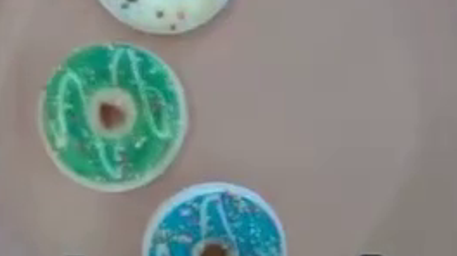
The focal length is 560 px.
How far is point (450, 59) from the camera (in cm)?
19.3
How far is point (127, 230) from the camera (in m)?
0.202
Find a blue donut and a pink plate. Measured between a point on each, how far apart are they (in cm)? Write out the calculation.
Blue donut: pixel (215, 217), depth ≈ 18.9 cm
Pink plate: pixel (357, 71), depth ≈ 19.9 cm
Gap across the image ≈ 7.2 cm
Depth gap = 19.9 - 18.9 = 1.0 cm
Distance = √(gap across the image² + depth gap²) = √(7.2² + 1.0²) = 7.3 cm
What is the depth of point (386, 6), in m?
0.195
